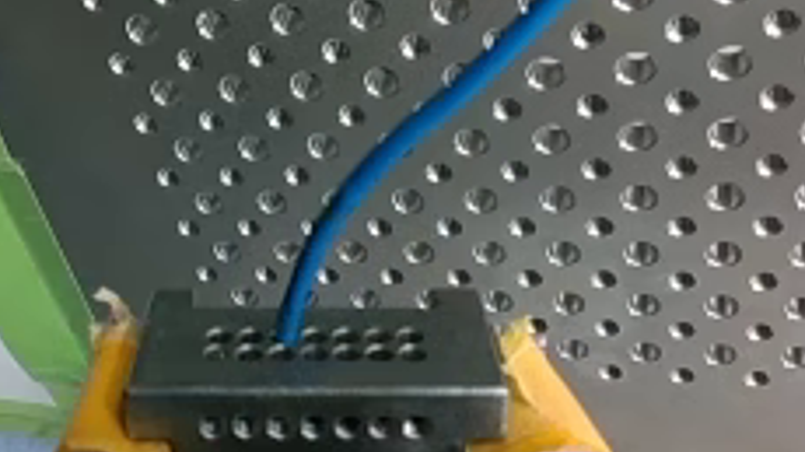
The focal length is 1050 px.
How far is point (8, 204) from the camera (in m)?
0.34
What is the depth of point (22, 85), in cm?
30.2
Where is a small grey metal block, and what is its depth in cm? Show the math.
Position in the image: (369, 401)
Opposite edges: (131, 381), (502, 381)
Size in the image = 502 - 131 = 371 px
Real size: about 3.5 cm
Depth = focal length * real size / size in the image = 1050 * 3.5 / 371 = 9.9 cm
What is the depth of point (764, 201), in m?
0.27
